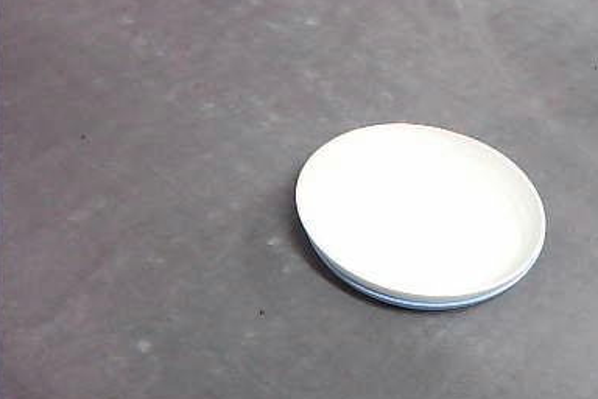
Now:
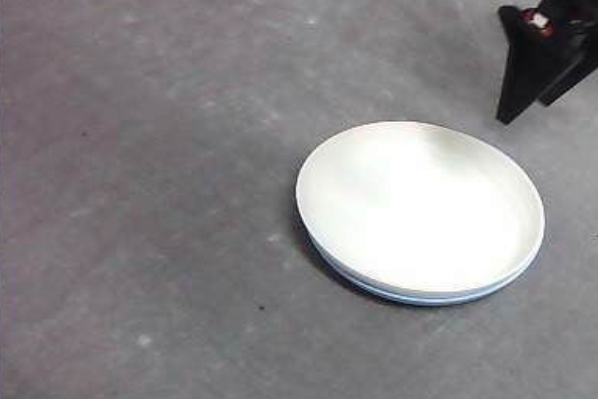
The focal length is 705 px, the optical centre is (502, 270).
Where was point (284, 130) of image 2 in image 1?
[283, 132]
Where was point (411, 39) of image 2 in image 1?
[411, 40]
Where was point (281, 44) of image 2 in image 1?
[280, 45]
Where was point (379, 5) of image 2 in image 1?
[379, 6]
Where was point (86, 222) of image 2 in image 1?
[85, 225]
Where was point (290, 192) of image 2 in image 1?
[290, 195]
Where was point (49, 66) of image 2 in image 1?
[47, 68]
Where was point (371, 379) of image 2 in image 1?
[371, 384]
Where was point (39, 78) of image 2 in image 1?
[37, 80]
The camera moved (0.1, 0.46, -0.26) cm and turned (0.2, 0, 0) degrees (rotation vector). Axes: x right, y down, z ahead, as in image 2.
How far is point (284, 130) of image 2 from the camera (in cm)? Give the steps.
Same point in image 1: (283, 132)
Lens distortion: small
Corrected for the turn = (283, 132) rotated by (-0.2, 0, 0) degrees = (283, 135)
Parallax in y = 135 − 130 = 5 px, too small to triangulate
Estimated depth ≈ 65.2 cm
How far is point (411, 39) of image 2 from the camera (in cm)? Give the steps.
Same point in image 1: (411, 40)
Lens distortion: small
Corrected for the turn = (411, 40) rotated by (-0.2, 0, 0) degrees = (411, 43)
Parallax in y = 43 − 39 = 4 px, too small to triangulate
Estimated depth ≈ 77.2 cm
